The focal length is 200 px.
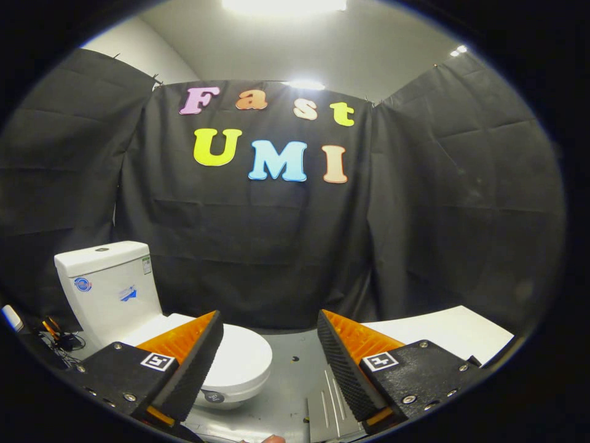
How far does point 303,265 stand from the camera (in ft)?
3.972

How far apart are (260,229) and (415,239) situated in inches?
33.24

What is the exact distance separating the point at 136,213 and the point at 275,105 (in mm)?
1260

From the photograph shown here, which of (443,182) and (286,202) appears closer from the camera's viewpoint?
(443,182)

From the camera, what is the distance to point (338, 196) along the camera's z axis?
4.015 feet

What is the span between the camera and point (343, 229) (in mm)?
1222

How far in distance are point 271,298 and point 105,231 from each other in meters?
1.175

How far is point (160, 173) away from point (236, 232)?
673 millimetres

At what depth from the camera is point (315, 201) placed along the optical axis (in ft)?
4.010

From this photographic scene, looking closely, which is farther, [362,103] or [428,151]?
[362,103]

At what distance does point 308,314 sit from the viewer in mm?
1224

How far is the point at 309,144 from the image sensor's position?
123.3 cm

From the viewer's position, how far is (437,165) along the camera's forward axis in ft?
2.383

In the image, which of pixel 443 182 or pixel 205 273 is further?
pixel 205 273

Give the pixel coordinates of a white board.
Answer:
[448,335]

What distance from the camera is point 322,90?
4.177 feet

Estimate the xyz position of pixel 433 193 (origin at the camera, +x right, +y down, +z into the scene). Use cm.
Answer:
(63.6, -15.2, 75.3)

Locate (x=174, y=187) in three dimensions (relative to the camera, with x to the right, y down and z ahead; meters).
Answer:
(-0.730, -0.246, 1.066)

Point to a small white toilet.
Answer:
[123, 301]
